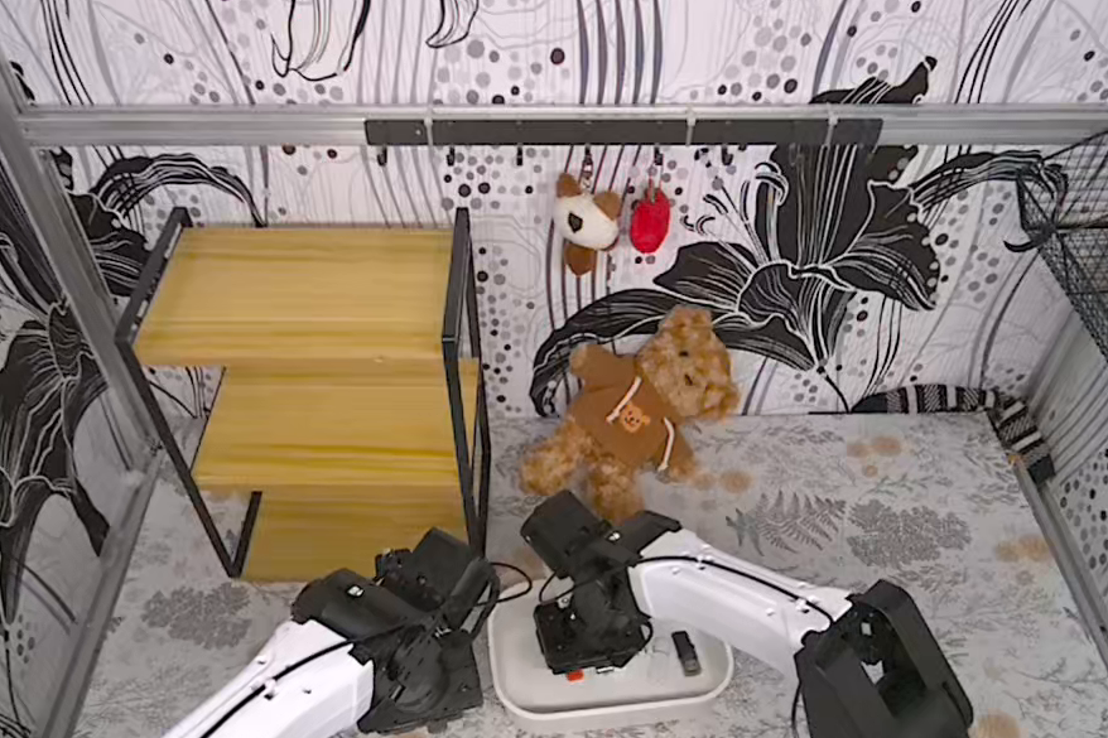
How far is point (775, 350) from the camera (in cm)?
118.7
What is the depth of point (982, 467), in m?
1.187
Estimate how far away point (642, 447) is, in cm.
113.1
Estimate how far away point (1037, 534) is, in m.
1.122
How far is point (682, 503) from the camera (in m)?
1.150
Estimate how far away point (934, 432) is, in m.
1.229
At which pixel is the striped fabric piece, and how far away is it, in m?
(1012, 414), 1.234 m
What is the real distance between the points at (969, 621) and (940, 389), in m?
0.345
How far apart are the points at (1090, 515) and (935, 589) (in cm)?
25.1
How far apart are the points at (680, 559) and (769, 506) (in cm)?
47.4
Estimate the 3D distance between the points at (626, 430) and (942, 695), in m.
0.584
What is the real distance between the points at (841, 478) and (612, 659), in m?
0.445
